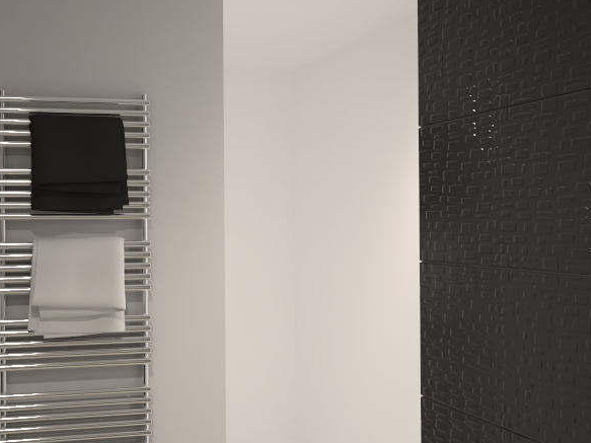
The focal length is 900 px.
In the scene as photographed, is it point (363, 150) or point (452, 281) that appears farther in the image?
point (363, 150)

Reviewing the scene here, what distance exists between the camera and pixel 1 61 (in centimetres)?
273

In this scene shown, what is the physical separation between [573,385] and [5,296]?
184cm

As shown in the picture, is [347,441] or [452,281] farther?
[347,441]

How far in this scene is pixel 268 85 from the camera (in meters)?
6.17

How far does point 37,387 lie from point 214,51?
1225 mm

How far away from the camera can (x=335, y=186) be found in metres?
5.52

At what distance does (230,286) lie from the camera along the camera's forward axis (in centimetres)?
607

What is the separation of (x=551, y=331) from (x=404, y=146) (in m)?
3.20

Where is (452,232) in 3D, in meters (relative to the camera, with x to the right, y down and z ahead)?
(0.30, 0.02, 1.77)

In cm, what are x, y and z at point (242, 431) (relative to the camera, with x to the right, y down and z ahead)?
(-36, 143, 610)

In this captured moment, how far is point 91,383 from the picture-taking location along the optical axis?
2.82m

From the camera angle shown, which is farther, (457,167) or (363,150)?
(363,150)

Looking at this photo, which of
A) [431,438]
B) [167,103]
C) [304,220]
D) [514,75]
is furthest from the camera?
[304,220]

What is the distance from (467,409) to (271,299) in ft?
14.7

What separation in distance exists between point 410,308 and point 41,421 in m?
2.28

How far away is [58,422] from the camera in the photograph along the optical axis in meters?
2.78

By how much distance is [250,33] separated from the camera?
4.95 meters

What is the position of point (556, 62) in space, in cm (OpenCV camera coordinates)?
(41, -25, 146)

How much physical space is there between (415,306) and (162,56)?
2.15 m

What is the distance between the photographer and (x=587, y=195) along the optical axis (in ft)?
4.55

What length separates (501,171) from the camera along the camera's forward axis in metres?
1.61

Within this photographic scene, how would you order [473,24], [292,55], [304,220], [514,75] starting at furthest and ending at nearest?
[304,220] → [292,55] → [473,24] → [514,75]
